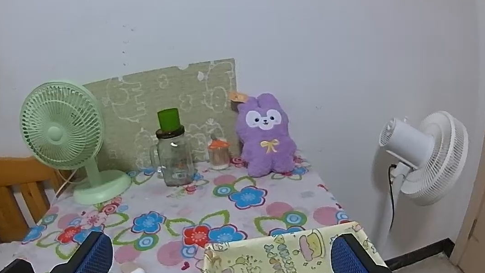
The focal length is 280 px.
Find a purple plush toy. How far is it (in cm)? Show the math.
Location: (262, 126)
Endpoints: (240, 140), (288, 130)
Size in pixels = √((288 - 240)² + (140 - 130)²) = 49 px
Actual size ≈ 12.2 cm
Depth = focal length × actual size / size in pixels = 280 × 12.2 / 49 = 69.7 cm
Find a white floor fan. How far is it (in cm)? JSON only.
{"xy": [431, 152], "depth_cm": 61.7}
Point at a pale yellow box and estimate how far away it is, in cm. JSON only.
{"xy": [257, 263], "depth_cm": 32.5}
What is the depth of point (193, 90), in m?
0.750
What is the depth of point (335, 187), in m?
0.877
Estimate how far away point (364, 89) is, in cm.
76.1
